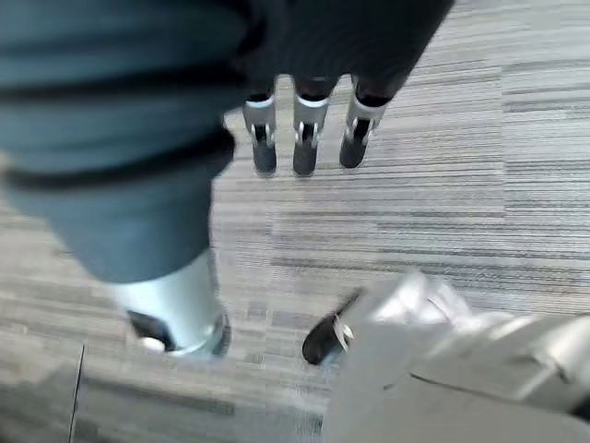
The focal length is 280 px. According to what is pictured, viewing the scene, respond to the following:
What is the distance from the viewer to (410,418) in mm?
140

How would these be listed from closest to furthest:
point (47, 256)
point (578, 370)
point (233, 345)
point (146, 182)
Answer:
point (146, 182) → point (578, 370) → point (233, 345) → point (47, 256)

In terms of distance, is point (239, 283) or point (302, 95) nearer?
point (302, 95)

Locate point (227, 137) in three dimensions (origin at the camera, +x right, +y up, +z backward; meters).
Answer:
(-0.015, 0.024, -0.071)

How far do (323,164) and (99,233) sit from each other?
0.57m

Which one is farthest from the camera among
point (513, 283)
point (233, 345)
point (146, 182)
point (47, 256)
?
point (47, 256)

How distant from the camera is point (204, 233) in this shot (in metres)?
0.10

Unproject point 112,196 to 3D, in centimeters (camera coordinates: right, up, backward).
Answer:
(-4.1, 0.9, -6.6)

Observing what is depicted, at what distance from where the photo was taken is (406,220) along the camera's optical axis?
0.56 meters

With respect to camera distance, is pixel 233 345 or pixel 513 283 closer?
pixel 513 283

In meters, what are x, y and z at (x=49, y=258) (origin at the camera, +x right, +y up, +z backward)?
(-0.697, -0.077, -0.809)

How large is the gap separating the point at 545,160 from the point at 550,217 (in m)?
0.11

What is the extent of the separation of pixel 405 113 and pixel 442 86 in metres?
0.09

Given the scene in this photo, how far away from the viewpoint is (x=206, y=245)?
4.23 inches

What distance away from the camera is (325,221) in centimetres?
59.8

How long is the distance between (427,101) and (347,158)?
504 mm

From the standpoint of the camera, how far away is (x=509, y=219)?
506 millimetres

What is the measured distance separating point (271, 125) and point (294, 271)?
0.47m

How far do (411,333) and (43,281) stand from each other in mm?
997

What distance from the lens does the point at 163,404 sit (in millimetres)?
632

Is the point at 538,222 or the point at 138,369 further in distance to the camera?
the point at 138,369

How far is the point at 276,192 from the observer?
63.9 cm

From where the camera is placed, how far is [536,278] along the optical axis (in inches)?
18.92
